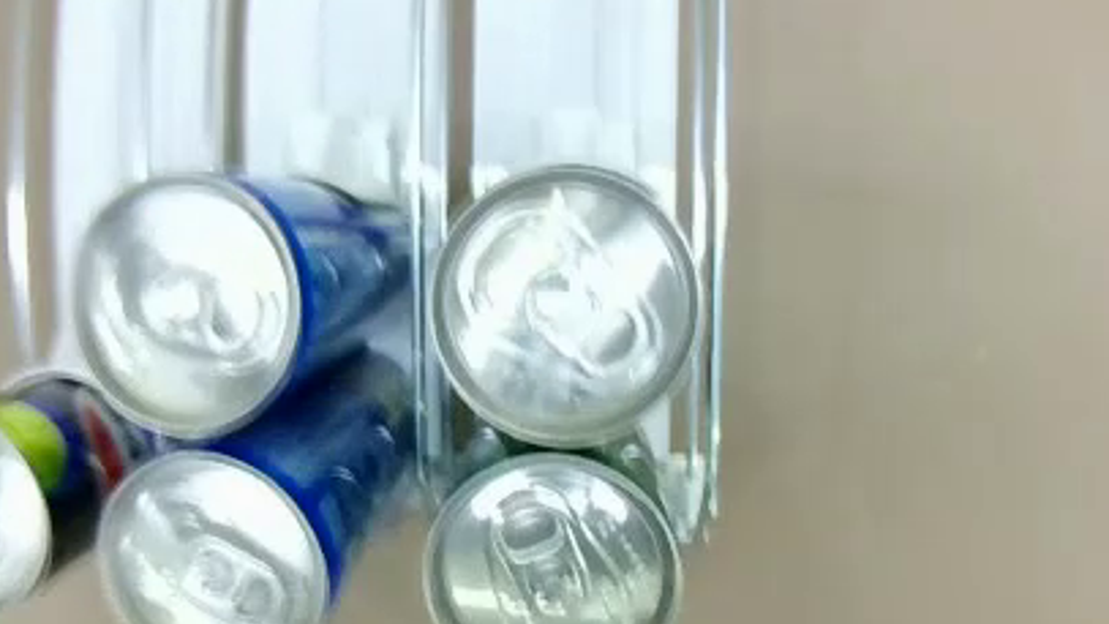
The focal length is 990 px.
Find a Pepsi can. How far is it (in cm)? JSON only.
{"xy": [224, 287], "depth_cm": 18.2}
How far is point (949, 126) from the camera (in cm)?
30.9
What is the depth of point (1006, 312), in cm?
32.4
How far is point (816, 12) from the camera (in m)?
0.300
